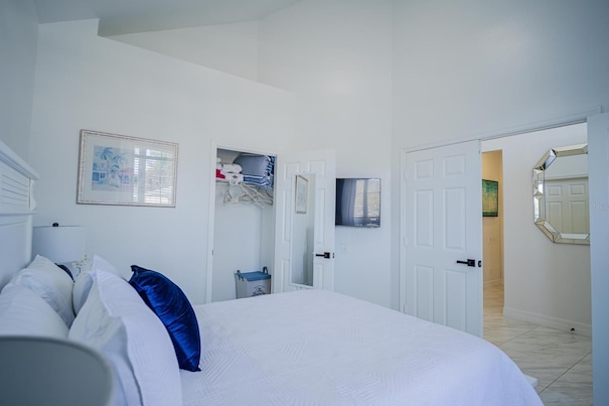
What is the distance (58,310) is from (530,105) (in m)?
3.50

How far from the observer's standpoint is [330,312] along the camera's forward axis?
1.97 meters

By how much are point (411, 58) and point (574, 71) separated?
5.29ft

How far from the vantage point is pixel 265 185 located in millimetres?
4196

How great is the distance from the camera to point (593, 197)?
212cm

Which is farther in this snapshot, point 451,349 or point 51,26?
point 51,26

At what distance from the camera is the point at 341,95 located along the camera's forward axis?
3953 millimetres

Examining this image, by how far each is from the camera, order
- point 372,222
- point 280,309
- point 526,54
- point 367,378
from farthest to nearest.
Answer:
1. point 372,222
2. point 526,54
3. point 280,309
4. point 367,378

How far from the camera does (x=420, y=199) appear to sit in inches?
133

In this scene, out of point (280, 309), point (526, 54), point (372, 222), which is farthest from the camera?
point (372, 222)

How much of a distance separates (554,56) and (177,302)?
3.27m

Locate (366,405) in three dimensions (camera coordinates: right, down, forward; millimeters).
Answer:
(208, 674, 989)

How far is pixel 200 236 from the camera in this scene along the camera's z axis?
3.34 m

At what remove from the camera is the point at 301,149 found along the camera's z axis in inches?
162

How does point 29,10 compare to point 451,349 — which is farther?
point 29,10

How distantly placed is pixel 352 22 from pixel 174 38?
2393 mm

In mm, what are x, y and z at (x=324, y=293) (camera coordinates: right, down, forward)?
(166, 748, 2464)

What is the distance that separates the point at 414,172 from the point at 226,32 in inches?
136

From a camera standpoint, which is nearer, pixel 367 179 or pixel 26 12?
pixel 26 12

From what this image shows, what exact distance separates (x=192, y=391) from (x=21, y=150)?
7.65 ft

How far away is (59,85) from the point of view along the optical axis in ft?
8.77

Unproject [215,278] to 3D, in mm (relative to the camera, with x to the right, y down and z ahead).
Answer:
(-1228, 1050, 4162)

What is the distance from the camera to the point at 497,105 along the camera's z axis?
2.79 meters
